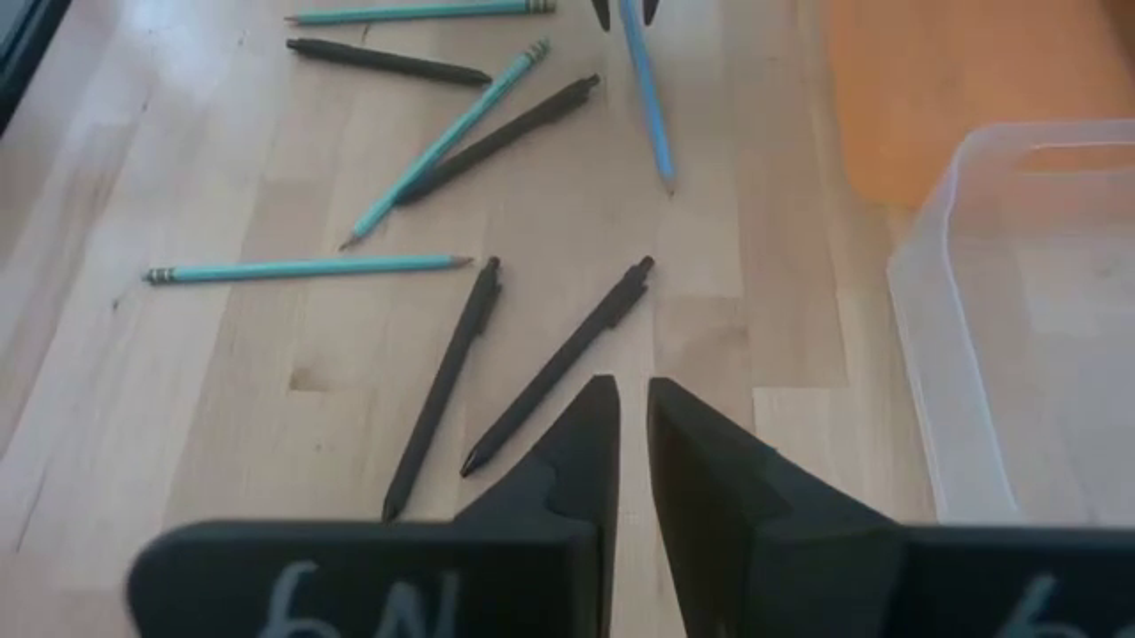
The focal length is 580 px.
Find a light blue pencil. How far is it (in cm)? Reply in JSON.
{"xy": [534, 54], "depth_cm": 37.1}
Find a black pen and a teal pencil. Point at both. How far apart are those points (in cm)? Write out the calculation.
Black pen: at (628, 291), depth: about 30.2 cm
Teal pencil: at (415, 263), depth: about 31.6 cm
Gap across the image: about 11.6 cm
Depth gap = 31.6 - 30.2 = 1.4 cm
Total distance = sqrt(gap across the image^2 + depth gap^2) = sqrt(11.6^2 + 1.4^2) = 11.7 cm
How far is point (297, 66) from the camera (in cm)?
38.2
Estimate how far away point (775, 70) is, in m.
0.361
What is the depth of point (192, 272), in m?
0.319
